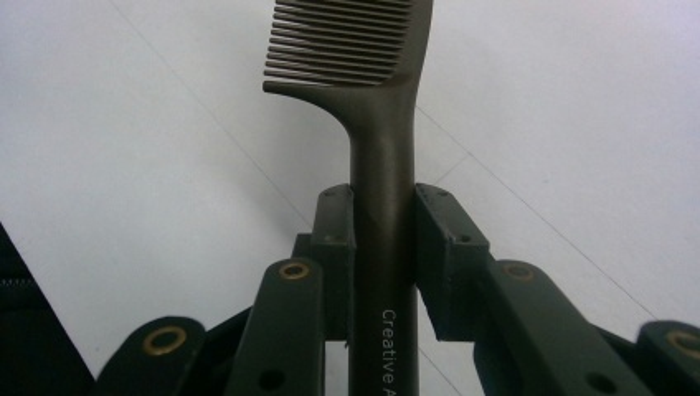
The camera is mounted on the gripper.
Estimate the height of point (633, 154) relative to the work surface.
0.0 centimetres

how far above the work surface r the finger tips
6.4 centimetres

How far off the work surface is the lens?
17.0 centimetres

